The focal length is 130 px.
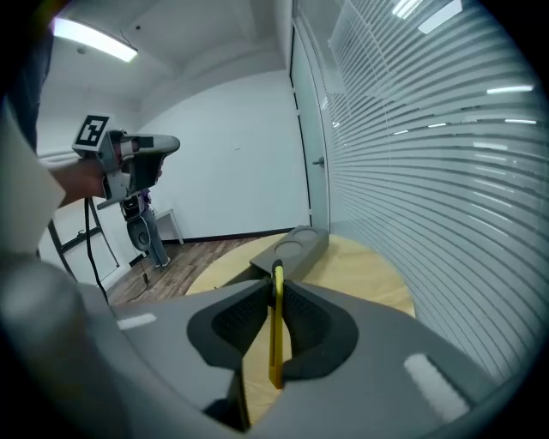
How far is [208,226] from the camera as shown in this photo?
2136mm

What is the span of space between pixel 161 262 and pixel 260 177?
6.626 ft

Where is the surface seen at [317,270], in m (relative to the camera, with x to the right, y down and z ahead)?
(0.115, 0.150, 0.333)

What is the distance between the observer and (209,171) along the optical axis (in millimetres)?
1807

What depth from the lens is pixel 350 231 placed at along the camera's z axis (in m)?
0.646

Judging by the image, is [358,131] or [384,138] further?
[358,131]

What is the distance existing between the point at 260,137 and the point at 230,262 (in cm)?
170.4

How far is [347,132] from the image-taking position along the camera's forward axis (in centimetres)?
49.7

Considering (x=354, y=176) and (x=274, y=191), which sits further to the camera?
(x=274, y=191)

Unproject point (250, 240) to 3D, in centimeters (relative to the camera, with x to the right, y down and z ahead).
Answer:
(-40.8, 38.7, 204.1)

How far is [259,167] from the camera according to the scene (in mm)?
1750

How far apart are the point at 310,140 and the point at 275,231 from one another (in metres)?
1.407

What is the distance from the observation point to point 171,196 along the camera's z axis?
198.1cm

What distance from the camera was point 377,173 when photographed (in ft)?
1.242

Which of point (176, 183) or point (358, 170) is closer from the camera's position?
point (358, 170)

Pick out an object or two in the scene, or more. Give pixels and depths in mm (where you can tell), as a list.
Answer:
- knife (276, 334)
- black stand (136, 219)
- glass door (317, 162)
- box (292, 243): 371 mm

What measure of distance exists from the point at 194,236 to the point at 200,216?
1.556ft

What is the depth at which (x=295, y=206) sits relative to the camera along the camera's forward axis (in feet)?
6.241
